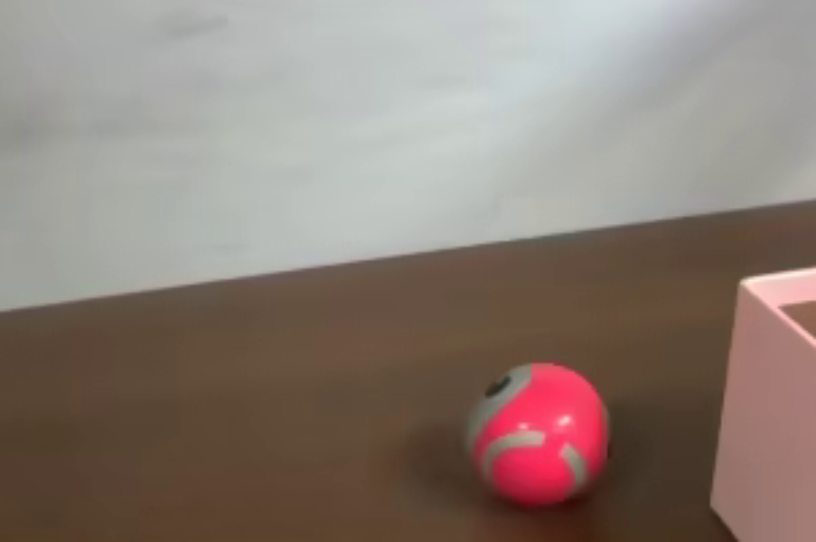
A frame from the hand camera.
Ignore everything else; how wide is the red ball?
5.5 centimetres
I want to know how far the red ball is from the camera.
34.9 centimetres
